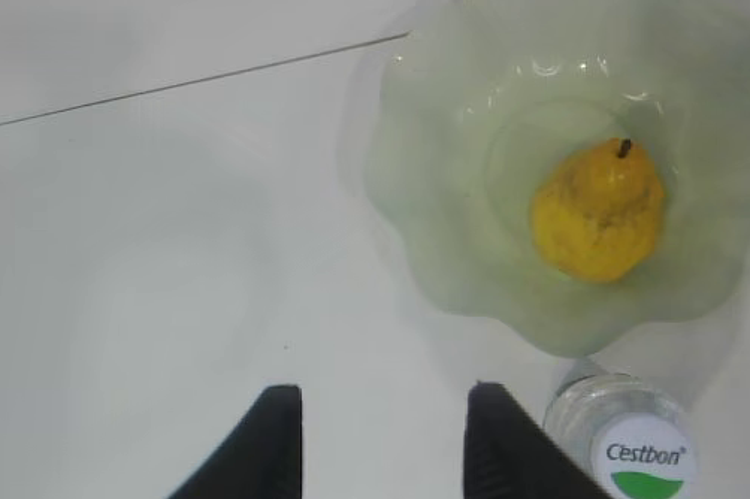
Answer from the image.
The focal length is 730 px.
(1) Gripper needs to go left or right to reach the bottle at (x=611, y=422)?
Solution: Right
(2) I'd like the distance from the camera to the bottle at (x=611, y=422). Report lengths in centimeters.
Solution: 24 cm
